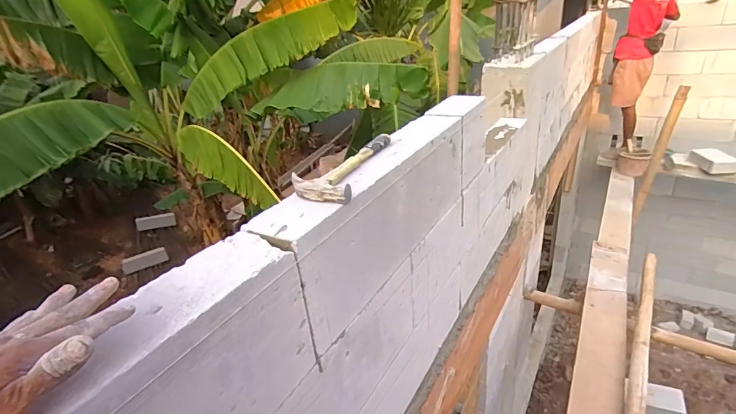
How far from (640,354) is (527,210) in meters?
0.759

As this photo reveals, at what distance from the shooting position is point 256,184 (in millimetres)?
2861

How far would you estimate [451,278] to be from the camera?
1.093m

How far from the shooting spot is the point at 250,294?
44.9 centimetres

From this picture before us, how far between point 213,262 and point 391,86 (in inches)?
79.47

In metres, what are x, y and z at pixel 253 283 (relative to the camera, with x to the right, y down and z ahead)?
(-0.127, 0.085, 0.452)

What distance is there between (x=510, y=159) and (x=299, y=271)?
1171mm

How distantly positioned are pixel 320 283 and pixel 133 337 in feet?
0.797

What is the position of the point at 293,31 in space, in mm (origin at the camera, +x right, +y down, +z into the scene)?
(-487, -1143, 2636)

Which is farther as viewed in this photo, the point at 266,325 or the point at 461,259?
the point at 461,259

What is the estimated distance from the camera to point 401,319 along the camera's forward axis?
826mm

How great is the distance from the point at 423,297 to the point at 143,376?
647 mm

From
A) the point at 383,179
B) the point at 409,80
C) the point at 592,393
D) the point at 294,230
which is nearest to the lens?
the point at 294,230

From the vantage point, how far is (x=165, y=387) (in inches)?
14.54

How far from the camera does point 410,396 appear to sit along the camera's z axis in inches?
38.21

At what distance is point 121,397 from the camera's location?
342mm

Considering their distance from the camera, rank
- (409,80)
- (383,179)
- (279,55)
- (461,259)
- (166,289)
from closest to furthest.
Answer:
(166,289) < (383,179) < (461,259) < (409,80) < (279,55)

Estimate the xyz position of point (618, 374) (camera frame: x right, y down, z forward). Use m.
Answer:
(1.045, 0.699, 1.688)

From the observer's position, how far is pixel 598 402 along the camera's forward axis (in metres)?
1.589

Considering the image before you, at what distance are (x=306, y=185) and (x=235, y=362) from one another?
0.849 feet

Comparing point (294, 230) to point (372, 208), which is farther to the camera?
point (372, 208)

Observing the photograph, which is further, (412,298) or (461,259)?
(461,259)

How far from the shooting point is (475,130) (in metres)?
1.053
